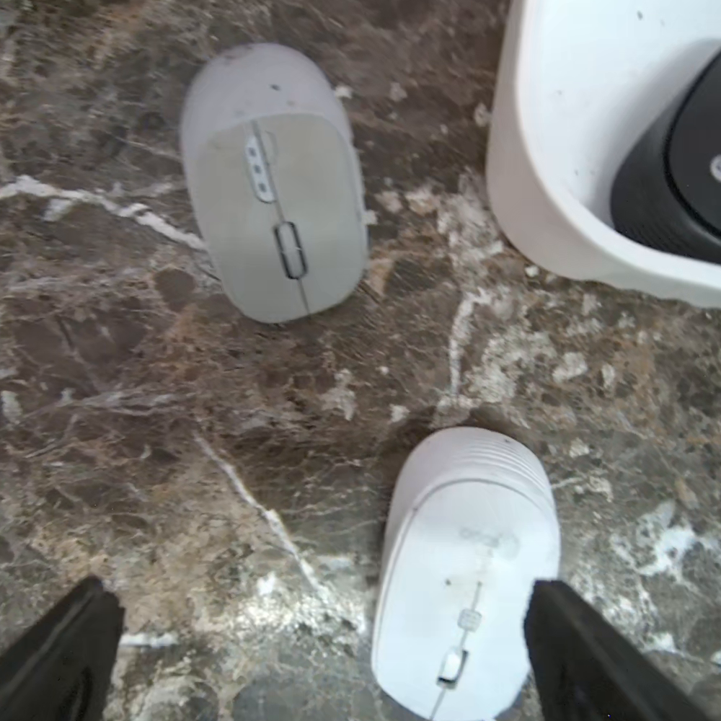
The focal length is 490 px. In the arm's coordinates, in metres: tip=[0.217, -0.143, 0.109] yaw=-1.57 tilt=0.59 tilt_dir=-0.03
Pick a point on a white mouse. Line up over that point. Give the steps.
White mouse: pixel (272, 167)
Going straight down, the gripper lands at: (317, 498)
Error right in the picture ≈ -0.015 m
Error up in the picture ≈ 0.111 m
Picture right, in the arm's axes = (cos(yaw), sin(yaw)) = (cos(-1.57), sin(-1.57)) = (0.001, -1.000)
Picture up, in the arm's axes = (-sin(yaw), cos(yaw)) = (1.000, 0.001)
Move = error right * picture right + error up * picture up = -0.015 * (0.001, -1.000) + 0.111 * (1.000, 0.001) = (0.111, 0.015) m
Target = tip + move = (0.217, -0.143) + (0.111, 0.015) = (0.328, -0.128) m
Length of the move = sqrt(0.111^2 + 0.015^2) = 0.112 m
Lined up before moving (within 0.02 m)? 0.112 >= 0.02, so no
